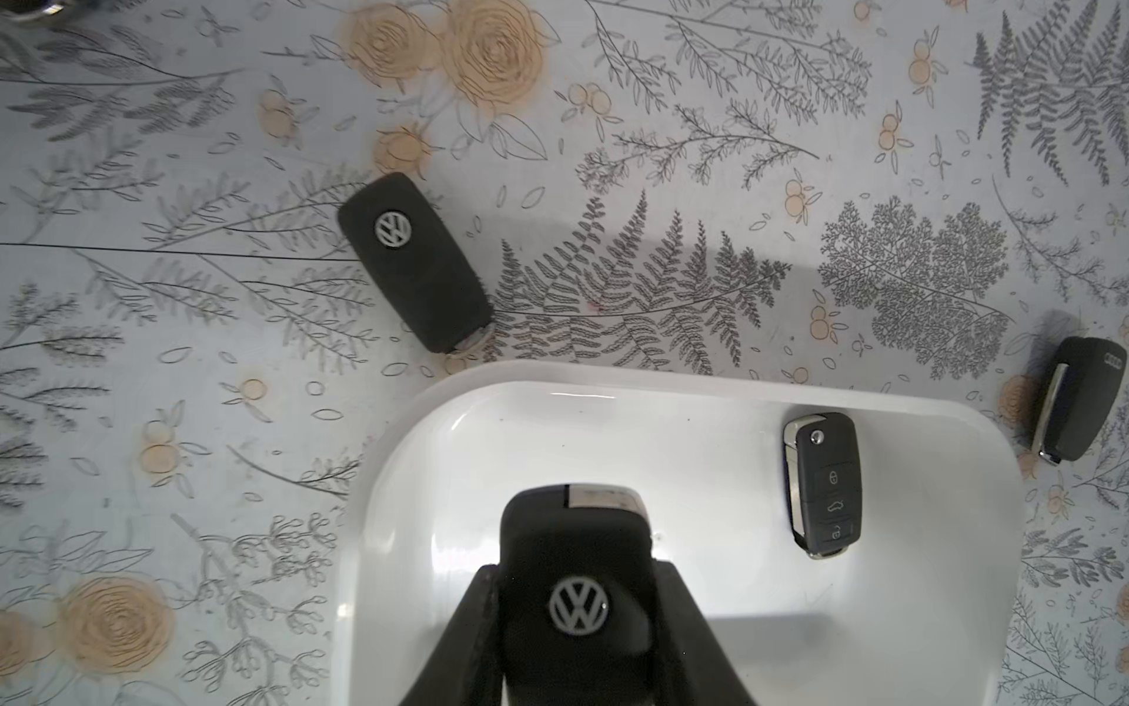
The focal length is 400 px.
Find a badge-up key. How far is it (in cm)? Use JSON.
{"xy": [414, 262], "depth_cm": 15.1}
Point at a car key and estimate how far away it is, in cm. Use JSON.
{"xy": [570, 532], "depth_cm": 7.9}
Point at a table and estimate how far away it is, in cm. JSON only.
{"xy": [183, 379], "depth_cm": 15.5}
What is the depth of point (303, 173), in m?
0.157
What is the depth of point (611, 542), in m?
0.079
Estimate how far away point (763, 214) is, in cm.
19.4
